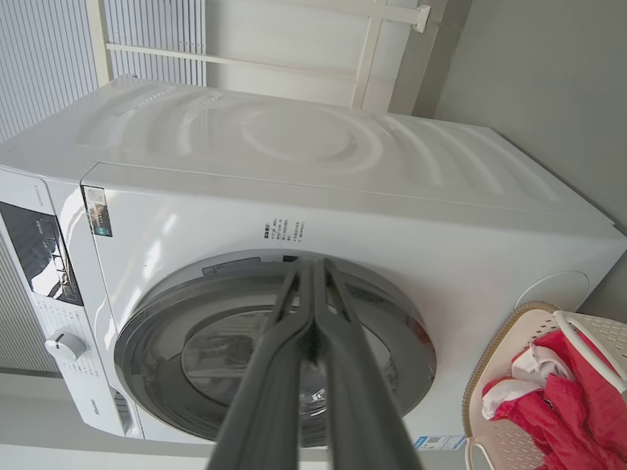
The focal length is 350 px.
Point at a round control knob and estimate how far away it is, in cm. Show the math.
Location: (64, 345)
Edges: (52, 334), (77, 359)
Apparent span = sqrt((77 - 52)^2 + (359 - 334)^2) = 35 px
Real span: about 5.4 cm
Depth = focal length * real span / apparent span = 350 * 5.4 / 35 = 54.0 cm
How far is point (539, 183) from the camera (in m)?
0.561
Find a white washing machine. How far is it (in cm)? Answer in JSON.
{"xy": [166, 192], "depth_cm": 40.9}
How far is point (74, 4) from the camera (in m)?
1.098
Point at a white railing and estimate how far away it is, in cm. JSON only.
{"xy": [342, 2], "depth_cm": 106.8}
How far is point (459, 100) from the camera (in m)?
0.979
